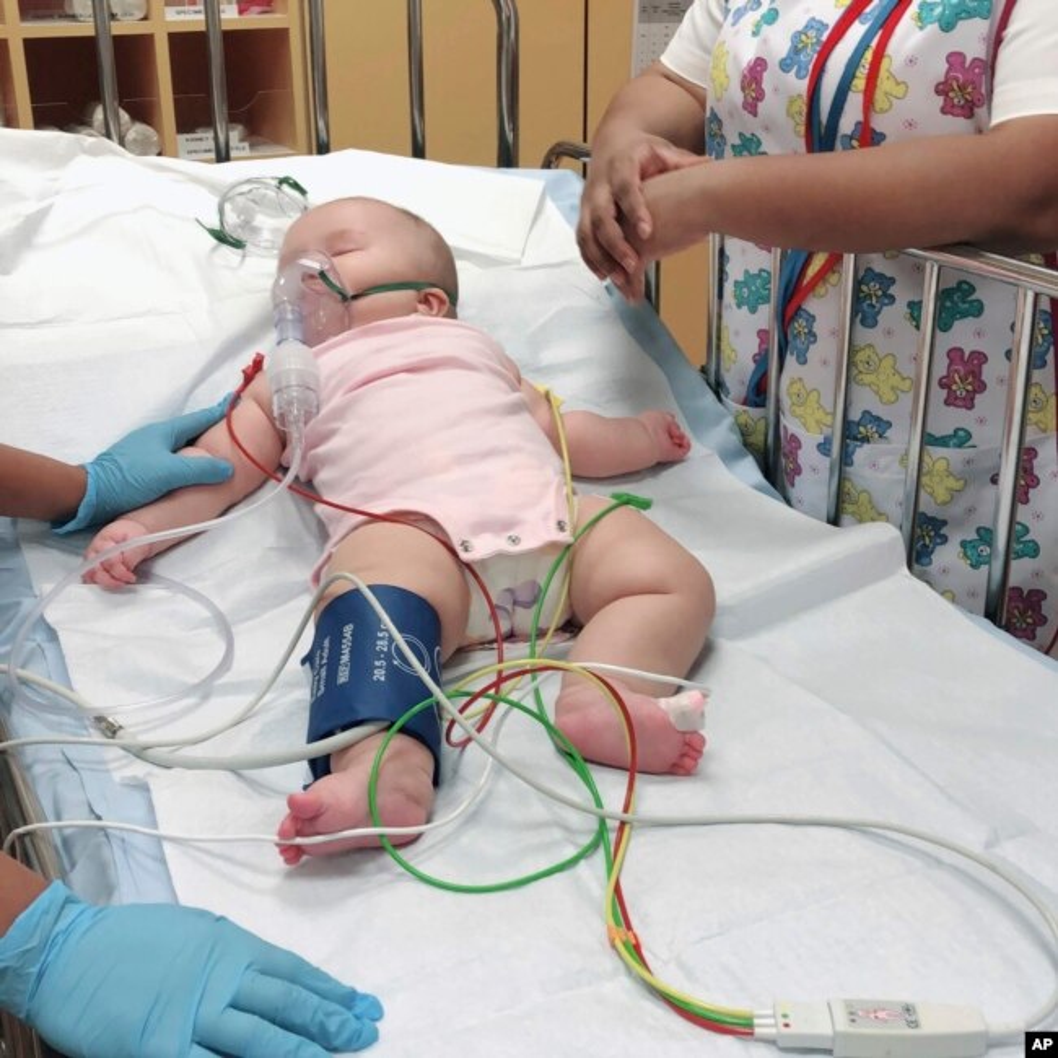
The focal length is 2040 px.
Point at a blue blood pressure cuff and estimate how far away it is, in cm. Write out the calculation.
Location: (373, 668)
Edges: (327, 773), (386, 585)
Apparent span = sqrt((386 - 327)^2 + (773 - 585)^2) = 197 px
Actual span: about 11.2 cm
Distance from the camera = focal length * actual span / apparent span = 2040 * 11.2 / 197 = 116.0 cm
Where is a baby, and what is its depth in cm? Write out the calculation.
Location: (448, 521)
Edges: (301, 218), (594, 760)
Apparent span = sqrt((594 - 301)^2 + (760 - 218)^2) = 616 px
Actual span: about 39.4 cm
Distance from the camera = focal length * actual span / apparent span = 2040 * 39.4 / 616 = 130.5 cm
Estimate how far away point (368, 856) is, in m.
1.09
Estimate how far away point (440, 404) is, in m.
1.36
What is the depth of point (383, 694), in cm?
113.0
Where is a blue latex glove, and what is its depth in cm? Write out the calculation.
Location: (148, 467)
Edges: (56, 528), (230, 397)
Apparent span = sqrt((230 - 56)^2 + (528 - 397)^2) = 218 px
Actual span: about 14.7 cm
Distance from the camera = focal length * actual span / apparent span = 2040 * 14.7 / 218 = 137.6 cm
